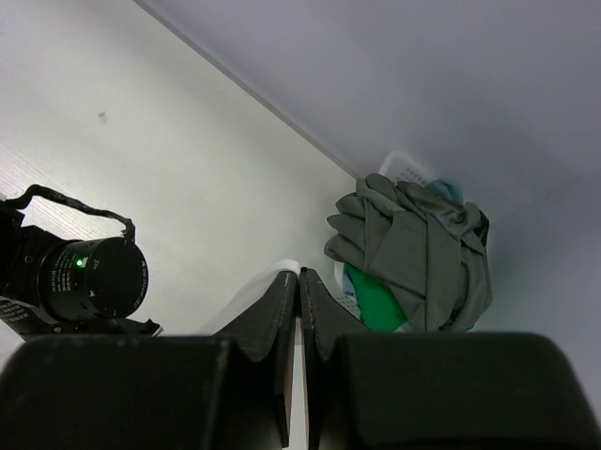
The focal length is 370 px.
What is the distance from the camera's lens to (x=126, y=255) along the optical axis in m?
0.252

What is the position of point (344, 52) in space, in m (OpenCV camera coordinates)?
(0.082, -0.300, 0.642)

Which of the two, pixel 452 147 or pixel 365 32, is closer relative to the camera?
pixel 365 32

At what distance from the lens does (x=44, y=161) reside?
50.9 cm

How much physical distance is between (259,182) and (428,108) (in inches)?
12.78

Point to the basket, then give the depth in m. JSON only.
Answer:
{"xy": [399, 167], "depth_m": 0.719}

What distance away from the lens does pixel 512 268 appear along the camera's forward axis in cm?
61.1

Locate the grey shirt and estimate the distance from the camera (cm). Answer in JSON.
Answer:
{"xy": [423, 252], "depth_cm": 49.5}

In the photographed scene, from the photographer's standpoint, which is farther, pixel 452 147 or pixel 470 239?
pixel 452 147

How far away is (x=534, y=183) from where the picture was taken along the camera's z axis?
65.1cm

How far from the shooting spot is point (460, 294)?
48.5 centimetres

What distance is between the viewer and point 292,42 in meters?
0.671

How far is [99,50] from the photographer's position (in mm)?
632

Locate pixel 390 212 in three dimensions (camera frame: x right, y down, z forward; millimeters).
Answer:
(132, -16, 526)

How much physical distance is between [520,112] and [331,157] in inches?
13.61

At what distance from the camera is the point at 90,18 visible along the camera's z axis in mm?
654

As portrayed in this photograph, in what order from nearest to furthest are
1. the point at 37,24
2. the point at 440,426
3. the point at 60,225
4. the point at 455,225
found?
1. the point at 440,426
2. the point at 60,225
3. the point at 455,225
4. the point at 37,24

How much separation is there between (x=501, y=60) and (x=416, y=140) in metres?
0.192

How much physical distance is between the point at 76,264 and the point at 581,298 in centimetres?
55.6
